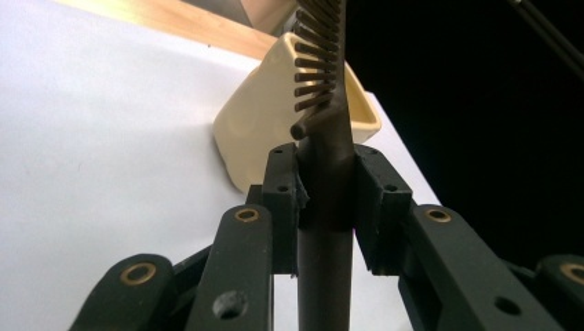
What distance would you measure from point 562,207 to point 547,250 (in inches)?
5.86

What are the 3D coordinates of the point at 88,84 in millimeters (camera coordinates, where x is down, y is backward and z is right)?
(-59, -217, -149)

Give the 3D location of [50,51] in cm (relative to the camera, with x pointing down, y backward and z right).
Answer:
(-8.1, -21.1, -17.2)

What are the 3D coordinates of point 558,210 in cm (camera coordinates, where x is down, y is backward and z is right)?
(14.3, -95.0, 85.2)

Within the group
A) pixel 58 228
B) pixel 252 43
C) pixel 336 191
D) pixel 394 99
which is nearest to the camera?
pixel 336 191

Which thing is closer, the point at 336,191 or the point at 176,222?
the point at 336,191

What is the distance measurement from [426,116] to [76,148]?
125.5 cm

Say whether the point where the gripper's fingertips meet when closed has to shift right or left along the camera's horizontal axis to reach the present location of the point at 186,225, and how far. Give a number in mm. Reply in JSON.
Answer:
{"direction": "left", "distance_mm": 84}

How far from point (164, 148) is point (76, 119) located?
2.30 inches

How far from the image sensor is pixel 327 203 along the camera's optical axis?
0.308 ft

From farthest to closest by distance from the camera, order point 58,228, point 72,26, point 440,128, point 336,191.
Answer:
point 440,128
point 72,26
point 58,228
point 336,191

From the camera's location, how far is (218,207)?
0.234 m

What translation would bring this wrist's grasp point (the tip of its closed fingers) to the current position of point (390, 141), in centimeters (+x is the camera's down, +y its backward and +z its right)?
(-4.7, -44.3, 17.2)

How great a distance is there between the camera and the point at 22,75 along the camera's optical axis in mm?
190

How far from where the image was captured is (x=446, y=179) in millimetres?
1173

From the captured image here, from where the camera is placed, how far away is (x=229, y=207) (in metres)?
0.241

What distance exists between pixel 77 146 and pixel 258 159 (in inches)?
4.60

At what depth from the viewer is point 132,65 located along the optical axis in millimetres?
253

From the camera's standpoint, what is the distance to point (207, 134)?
26.7 centimetres

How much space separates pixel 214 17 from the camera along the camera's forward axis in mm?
423

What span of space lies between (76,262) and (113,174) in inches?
2.32

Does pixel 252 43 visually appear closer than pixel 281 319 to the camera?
No

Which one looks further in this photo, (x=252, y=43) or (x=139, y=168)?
(x=252, y=43)

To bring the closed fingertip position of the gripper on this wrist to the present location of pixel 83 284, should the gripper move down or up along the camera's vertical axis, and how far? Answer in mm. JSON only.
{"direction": "down", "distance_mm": 60}

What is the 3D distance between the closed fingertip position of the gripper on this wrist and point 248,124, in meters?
0.128

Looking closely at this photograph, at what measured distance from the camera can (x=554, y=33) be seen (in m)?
0.941

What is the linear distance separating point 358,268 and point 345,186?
239mm
